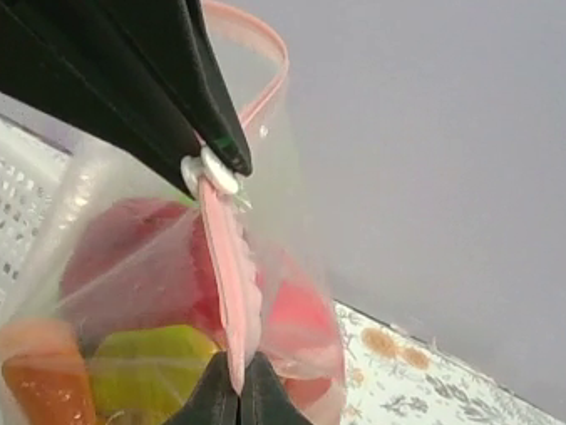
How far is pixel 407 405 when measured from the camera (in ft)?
1.946

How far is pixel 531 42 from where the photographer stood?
57.3 centimetres

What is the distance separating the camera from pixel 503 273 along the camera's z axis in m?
0.658

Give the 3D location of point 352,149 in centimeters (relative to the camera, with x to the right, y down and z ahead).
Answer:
(6.6, -5.9, 65.0)

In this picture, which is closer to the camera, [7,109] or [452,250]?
[452,250]

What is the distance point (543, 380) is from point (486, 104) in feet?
0.991

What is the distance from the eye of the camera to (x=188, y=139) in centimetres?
18.4

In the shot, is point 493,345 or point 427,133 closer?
point 427,133

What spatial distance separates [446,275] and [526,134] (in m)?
0.159

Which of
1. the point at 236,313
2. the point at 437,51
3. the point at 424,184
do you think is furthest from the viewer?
the point at 424,184

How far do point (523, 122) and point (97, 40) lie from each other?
1.660ft

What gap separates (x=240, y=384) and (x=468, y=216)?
559mm

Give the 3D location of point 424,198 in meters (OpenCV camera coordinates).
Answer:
(0.136, -0.013, 0.650)

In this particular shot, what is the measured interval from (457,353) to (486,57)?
12.12 inches

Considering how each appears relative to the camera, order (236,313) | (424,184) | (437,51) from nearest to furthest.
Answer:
1. (236,313)
2. (437,51)
3. (424,184)

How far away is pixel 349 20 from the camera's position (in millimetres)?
605

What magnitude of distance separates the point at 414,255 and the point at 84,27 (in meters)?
0.553

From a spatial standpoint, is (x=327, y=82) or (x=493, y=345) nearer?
(x=327, y=82)

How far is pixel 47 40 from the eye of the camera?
15.6 centimetres

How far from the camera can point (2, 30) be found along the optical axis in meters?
0.152

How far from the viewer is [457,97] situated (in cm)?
60.6

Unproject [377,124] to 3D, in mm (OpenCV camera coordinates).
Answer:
(88, -81, 634)

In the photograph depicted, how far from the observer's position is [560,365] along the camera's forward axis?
0.680 meters
